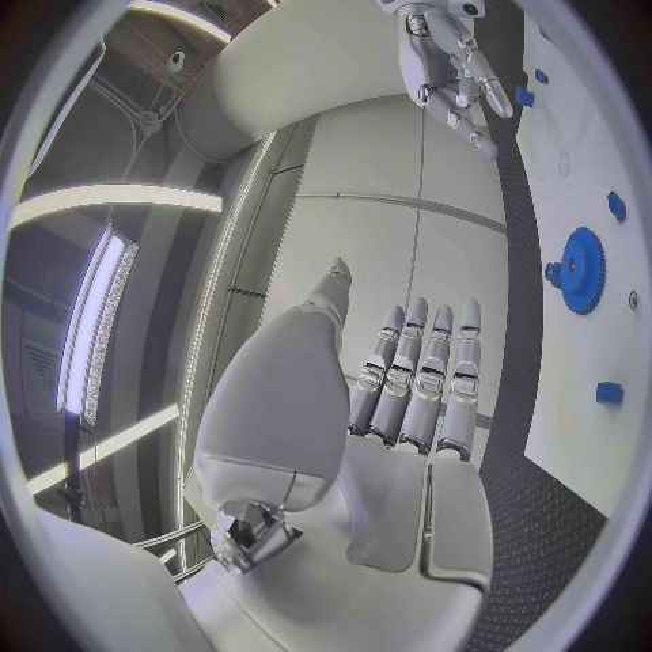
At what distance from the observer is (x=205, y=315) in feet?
4.473

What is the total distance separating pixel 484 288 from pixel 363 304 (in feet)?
1.923

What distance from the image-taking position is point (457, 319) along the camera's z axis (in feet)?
2.265

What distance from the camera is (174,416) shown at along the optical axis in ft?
3.817

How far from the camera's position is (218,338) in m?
1.599

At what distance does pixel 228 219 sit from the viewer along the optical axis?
1402 millimetres

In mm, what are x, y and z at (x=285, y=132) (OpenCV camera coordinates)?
(-536, -1938, 1758)

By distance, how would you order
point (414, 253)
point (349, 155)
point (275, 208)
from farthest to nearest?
point (275, 208) → point (349, 155) → point (414, 253)

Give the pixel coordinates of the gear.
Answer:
[580, 268]

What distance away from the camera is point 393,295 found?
832 millimetres

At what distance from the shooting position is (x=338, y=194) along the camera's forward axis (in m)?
1.015

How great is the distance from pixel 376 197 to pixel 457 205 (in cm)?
43.6

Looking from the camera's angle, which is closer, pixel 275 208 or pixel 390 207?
pixel 390 207

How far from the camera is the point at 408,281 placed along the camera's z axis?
810 mm

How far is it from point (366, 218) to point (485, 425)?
39.90 inches

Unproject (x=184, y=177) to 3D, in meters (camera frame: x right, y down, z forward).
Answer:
(-1.390, -1.160, 1.214)

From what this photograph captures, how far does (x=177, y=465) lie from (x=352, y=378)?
1.784 meters

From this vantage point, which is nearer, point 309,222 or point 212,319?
point 309,222
